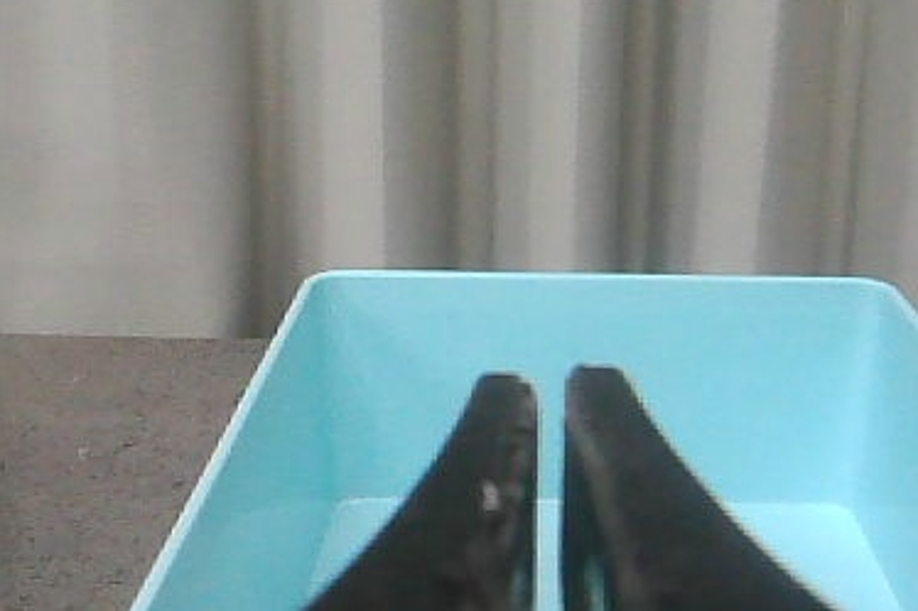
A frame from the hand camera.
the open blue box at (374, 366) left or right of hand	left
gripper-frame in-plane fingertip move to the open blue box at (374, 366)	left by 6.6 cm; down by 17.8 cm
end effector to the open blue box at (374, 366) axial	34.2 cm
